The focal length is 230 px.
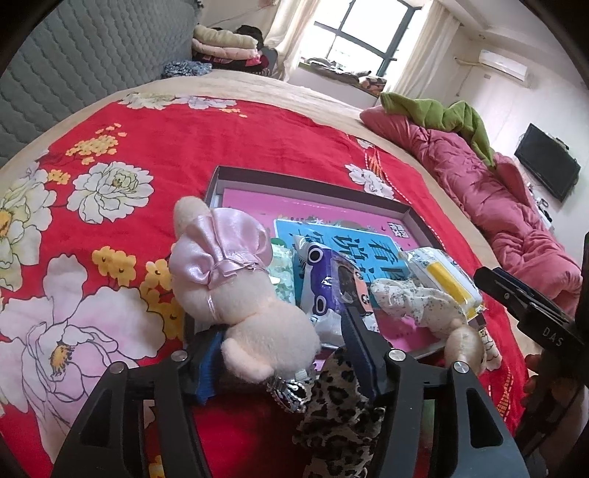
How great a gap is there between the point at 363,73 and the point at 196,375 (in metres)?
3.205

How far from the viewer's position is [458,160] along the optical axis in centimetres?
68.6

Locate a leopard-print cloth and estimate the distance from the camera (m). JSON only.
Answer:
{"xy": [339, 404], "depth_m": 0.088}

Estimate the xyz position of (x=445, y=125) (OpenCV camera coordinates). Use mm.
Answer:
(719, -590, 746)

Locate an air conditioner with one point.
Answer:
(502, 66)

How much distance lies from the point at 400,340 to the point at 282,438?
5.28 inches

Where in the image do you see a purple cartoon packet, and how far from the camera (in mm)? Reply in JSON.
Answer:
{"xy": [327, 290], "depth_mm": 152}

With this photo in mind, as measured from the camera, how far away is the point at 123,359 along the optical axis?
99 millimetres

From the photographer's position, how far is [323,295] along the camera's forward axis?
0.149m

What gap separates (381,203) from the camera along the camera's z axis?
317 millimetres

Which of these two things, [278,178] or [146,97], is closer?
[278,178]

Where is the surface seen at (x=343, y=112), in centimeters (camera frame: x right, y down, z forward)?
(28.1, -74.2, 101.7)

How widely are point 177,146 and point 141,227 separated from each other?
170 mm

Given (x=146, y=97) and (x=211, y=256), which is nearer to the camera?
(x=211, y=256)

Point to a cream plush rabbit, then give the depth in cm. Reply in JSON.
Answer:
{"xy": [235, 287], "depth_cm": 9.2}

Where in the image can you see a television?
(548, 165)

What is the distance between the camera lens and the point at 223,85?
2.257ft

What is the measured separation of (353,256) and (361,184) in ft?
0.638

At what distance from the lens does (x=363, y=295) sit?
0.161 m

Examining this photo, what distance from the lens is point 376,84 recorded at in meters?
2.129

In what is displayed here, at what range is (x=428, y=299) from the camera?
0.549ft

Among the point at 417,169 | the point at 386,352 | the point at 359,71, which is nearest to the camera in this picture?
the point at 386,352
